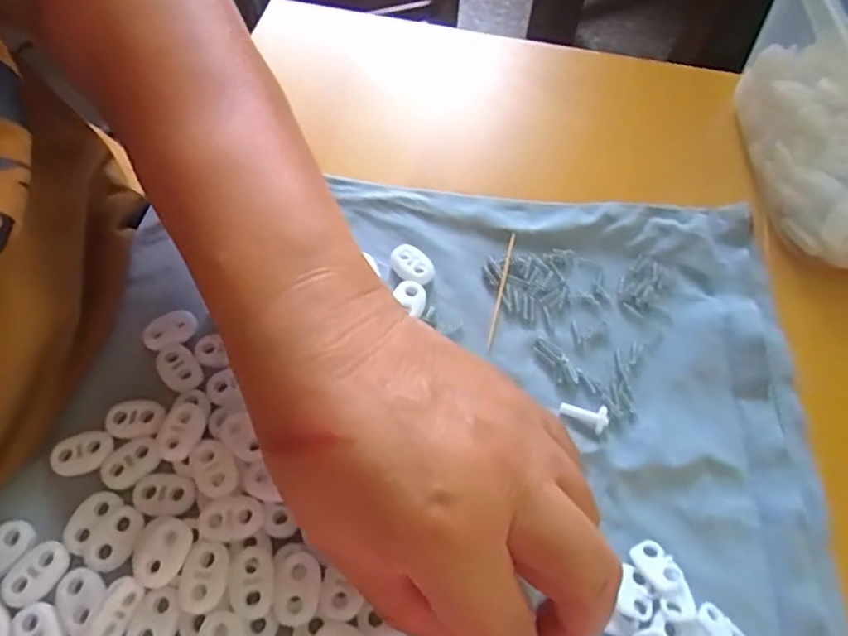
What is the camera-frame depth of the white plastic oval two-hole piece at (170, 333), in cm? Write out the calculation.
Edge pixels: (142, 338), (197, 321)
True span parallel to the image plane: about 2.5 cm
Span in pixels = sqrt((197 - 142)^2 + (338 - 321)^2) = 58 px
Focal length: about 610 px
Distance from the camera = focal length * true span / span in pixels = 610 * 2.5 / 58 = 26.3 cm
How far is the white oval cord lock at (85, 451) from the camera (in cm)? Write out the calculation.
Edge pixels: (50, 465), (113, 442)
True span parallel to the image plane: about 2.5 cm
Span in pixels = sqrt((113 - 50)^2 + (465 - 442)^2) = 67 px
Distance from the camera = focal length * true span / span in pixels = 610 * 2.5 / 67 = 22.8 cm
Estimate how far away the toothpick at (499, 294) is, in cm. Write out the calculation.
Edge pixels: (513, 233), (486, 354)
True span parallel to the image plane: about 5.7 cm
Span in pixels = sqrt((513 - 486)^2 + (354 - 233)^2) = 124 px
Distance from the camera = focal length * true span / span in pixels = 610 * 5.7 / 124 = 28.0 cm
